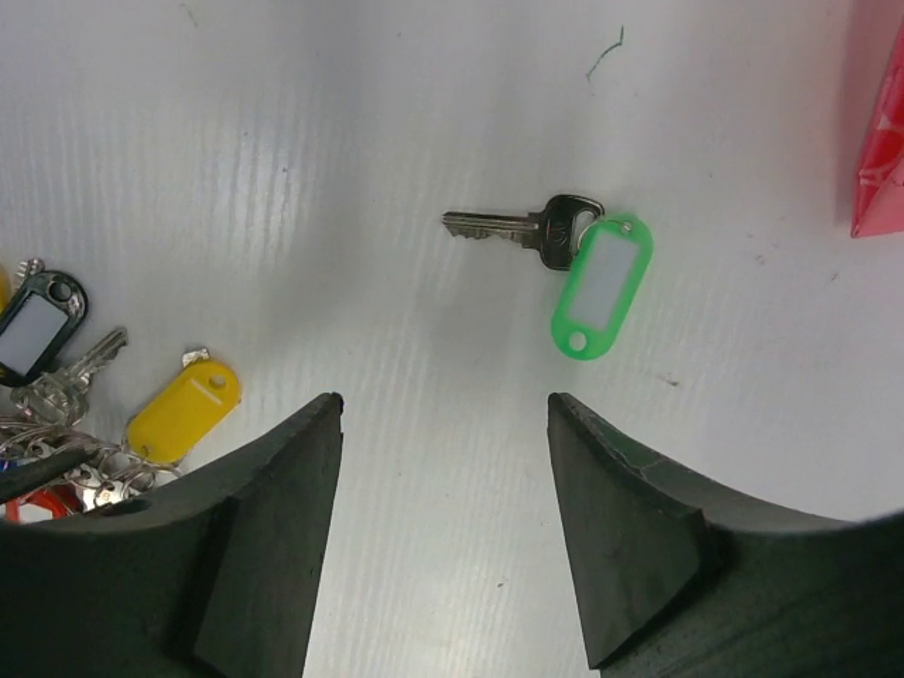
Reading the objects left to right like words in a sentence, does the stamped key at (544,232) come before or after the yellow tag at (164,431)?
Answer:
after
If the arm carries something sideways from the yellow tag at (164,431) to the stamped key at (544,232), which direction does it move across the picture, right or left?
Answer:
right
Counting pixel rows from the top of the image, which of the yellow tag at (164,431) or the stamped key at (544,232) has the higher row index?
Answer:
the yellow tag
